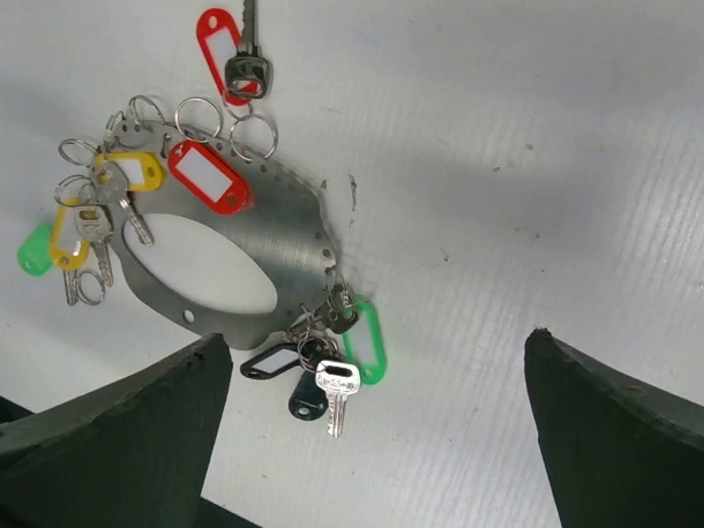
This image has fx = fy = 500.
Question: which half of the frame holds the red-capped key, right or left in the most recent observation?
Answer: left

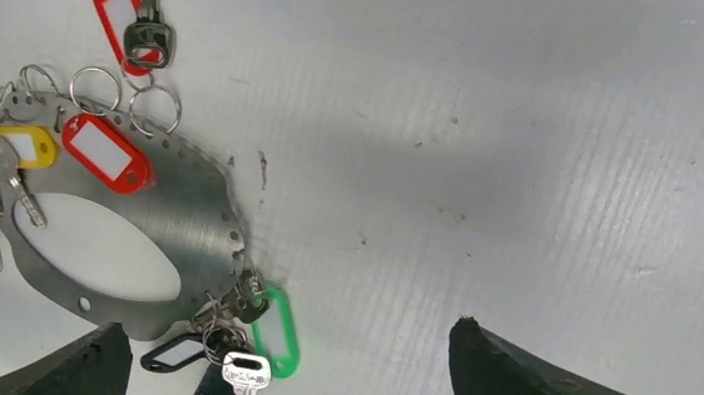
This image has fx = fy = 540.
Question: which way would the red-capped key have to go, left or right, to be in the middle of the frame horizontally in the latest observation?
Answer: right

